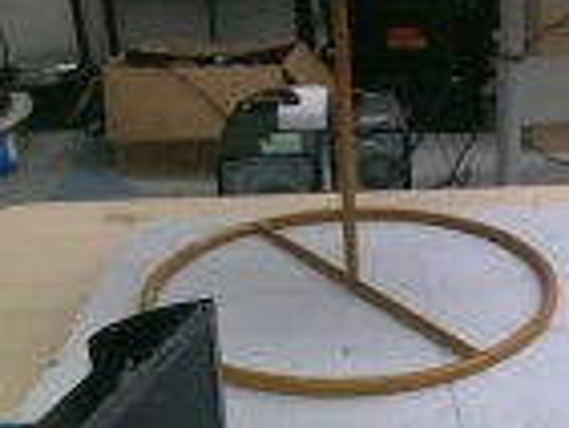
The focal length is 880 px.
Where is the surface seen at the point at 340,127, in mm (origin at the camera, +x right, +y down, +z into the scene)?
(22, -32, 333)

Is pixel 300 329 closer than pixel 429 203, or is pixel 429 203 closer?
pixel 300 329

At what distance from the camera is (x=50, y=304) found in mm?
402

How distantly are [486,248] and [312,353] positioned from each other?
0.369ft

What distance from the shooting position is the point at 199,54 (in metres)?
2.75

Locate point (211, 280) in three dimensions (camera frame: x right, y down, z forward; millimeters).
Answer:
(-27, 27, 366)

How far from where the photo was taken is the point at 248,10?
3108 millimetres

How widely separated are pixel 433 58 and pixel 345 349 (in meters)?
2.51

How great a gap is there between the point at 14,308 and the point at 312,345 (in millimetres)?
153

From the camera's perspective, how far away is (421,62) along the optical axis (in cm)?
273.3

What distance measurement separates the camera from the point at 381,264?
1.216ft

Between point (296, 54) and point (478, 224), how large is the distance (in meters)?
2.32

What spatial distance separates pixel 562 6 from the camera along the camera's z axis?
2.47 metres

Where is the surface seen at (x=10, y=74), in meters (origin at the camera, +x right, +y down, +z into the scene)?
(-0.843, -0.430, 3.091)

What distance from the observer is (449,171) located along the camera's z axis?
2431 millimetres

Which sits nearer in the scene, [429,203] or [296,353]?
[296,353]

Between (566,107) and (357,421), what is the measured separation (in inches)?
70.96

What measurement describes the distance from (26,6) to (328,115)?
5.961 feet

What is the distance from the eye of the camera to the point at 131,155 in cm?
271.4

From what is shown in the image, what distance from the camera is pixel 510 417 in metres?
0.26
